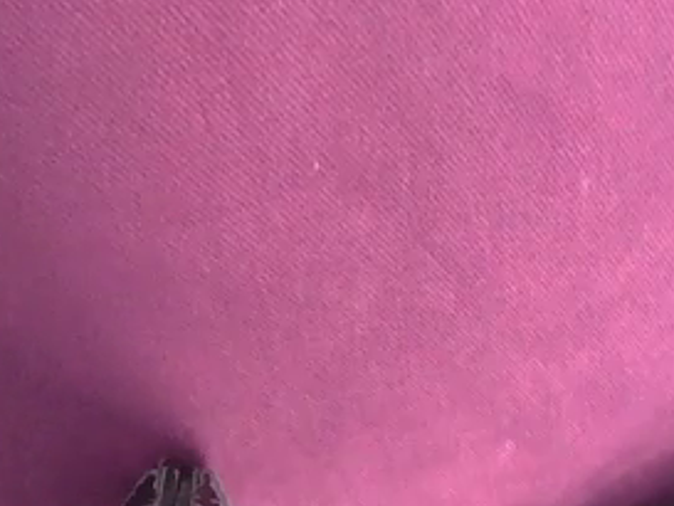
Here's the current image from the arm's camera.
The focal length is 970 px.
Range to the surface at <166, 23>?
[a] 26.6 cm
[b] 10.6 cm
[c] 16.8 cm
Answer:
b
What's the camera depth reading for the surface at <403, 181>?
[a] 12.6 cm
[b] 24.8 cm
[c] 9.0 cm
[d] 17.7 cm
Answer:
a
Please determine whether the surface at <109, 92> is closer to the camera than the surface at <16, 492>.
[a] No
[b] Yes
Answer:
b
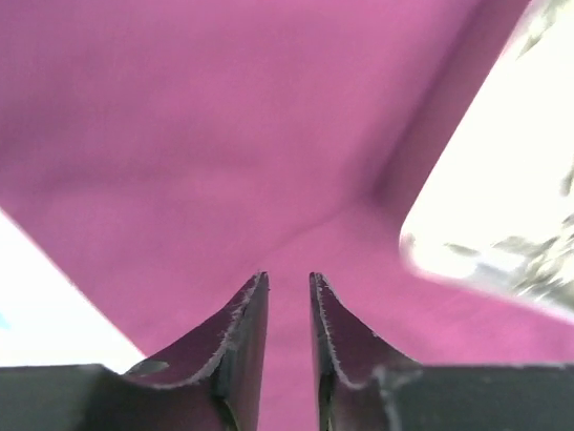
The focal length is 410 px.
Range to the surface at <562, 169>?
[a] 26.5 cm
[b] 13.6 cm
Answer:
a
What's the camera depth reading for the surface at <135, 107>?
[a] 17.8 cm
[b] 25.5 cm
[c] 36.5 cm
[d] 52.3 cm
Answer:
a
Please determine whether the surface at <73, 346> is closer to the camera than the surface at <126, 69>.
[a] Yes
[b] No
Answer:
b
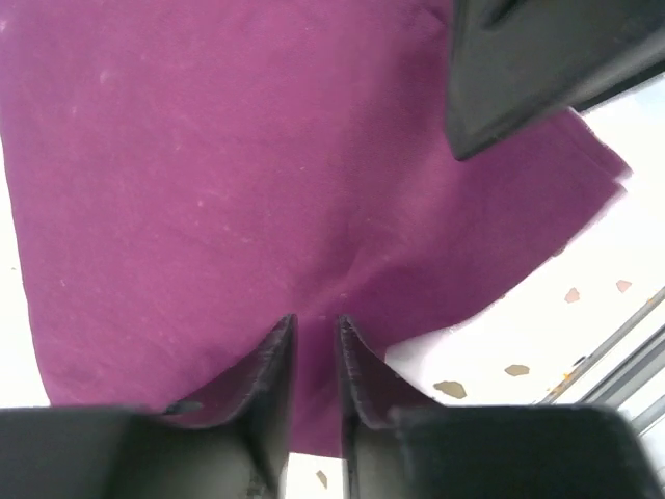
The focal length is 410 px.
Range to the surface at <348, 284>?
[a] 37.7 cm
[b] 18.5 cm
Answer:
b
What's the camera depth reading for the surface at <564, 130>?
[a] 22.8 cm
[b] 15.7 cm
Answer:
b
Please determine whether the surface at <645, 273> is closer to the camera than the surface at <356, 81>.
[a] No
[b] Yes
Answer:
a
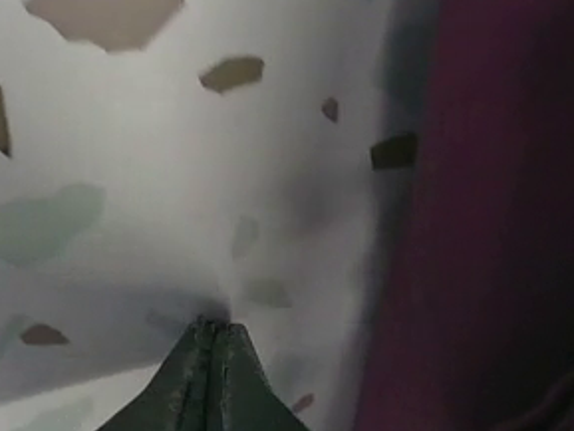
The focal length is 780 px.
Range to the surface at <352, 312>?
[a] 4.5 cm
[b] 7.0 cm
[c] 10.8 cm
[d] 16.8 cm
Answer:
d
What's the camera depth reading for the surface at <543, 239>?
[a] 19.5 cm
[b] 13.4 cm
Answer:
b
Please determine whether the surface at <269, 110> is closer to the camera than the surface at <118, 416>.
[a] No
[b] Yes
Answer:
a
